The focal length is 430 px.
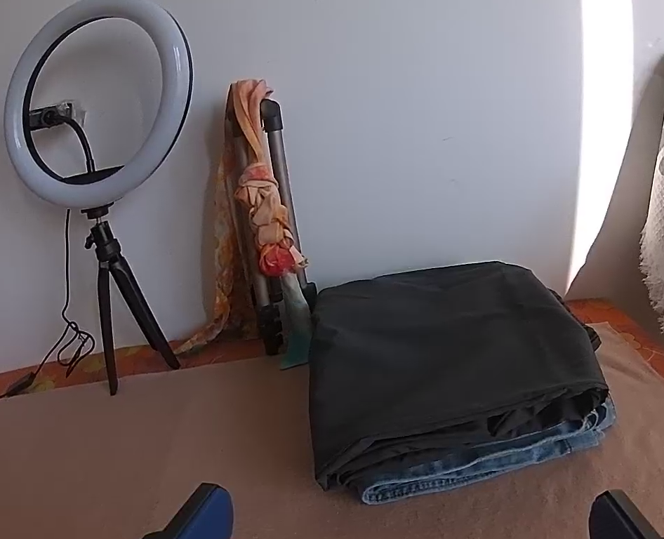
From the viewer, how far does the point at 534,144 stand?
513 mm

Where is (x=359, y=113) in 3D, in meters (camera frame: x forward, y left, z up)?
(0.497, -0.026, 0.189)

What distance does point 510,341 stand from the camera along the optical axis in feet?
1.144

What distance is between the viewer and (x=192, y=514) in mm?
85

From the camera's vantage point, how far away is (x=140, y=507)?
1.014ft

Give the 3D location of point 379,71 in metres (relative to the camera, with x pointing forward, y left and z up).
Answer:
(0.481, -0.047, 0.240)

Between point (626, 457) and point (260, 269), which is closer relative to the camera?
point (626, 457)

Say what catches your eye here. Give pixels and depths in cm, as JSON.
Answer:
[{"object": "dark pants", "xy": [444, 359], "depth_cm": 34.6}, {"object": "jeans", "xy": [487, 467], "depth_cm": 29.5}]

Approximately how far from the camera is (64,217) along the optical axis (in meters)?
0.511

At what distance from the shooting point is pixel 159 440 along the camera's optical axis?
1.270ft

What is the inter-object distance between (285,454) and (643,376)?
415 millimetres

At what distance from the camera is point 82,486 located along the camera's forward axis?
330mm

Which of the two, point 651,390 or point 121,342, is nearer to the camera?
point 651,390

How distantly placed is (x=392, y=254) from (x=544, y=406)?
1.015 ft

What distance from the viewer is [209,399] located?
0.444 metres

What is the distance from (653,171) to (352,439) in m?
0.598

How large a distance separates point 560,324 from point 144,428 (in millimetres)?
426
